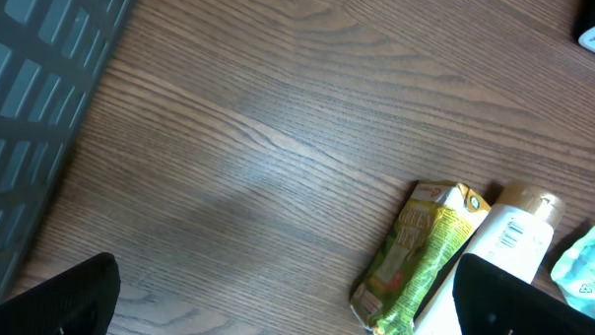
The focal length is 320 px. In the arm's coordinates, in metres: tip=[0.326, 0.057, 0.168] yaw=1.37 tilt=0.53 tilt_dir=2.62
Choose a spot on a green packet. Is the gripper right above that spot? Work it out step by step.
Green packet: pixel (444, 211)
Going straight down, the gripper lands at: (241, 207)
Error right in the picture ≈ 0.152 m
Error up in the picture ≈ 0.002 m
Picture right, in the arm's axes = (cos(yaw), sin(yaw)) = (cos(1.37), sin(1.37)) = (0.199, 0.980)
Picture up, in the arm's axes = (-sin(yaw), cos(yaw)) = (-0.980, 0.199)
Move = error right × picture right + error up × picture up = 0.152 × (0.199, 0.980) + 0.002 × (-0.980, 0.199) = (0.028, 0.149) m
Goal = tip + move = (0.326, 0.057) + (0.028, 0.149) = (0.354, 0.206) m
Distance to move = √(0.028² + 0.149²) = 0.152 m
Lined up (within 0.02 m)? 0.152 ≥ 0.02, so no
